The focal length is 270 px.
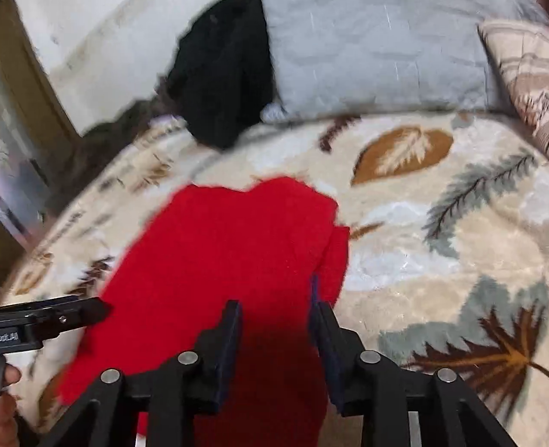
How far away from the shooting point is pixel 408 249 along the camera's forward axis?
0.647 ft

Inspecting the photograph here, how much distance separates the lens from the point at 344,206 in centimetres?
26.5

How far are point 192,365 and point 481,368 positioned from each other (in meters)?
0.16

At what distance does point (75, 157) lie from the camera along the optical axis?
0.64m

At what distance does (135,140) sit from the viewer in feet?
2.20

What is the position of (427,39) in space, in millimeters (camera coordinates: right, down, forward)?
(254, -313, 309)

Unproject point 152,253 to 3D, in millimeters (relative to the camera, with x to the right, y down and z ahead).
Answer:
(-113, 27, 226)

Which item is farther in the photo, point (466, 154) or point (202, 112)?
point (202, 112)

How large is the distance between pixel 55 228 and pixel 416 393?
2.650ft

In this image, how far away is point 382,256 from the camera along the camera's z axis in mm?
202

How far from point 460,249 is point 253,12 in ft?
1.82

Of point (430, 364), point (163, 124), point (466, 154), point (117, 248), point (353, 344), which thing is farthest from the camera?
point (163, 124)

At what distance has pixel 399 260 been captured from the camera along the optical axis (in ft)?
0.63

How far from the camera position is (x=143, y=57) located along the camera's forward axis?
787mm

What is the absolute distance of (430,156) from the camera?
0.28 meters

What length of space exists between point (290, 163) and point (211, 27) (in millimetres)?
543

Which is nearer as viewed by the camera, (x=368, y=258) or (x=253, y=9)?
(x=368, y=258)
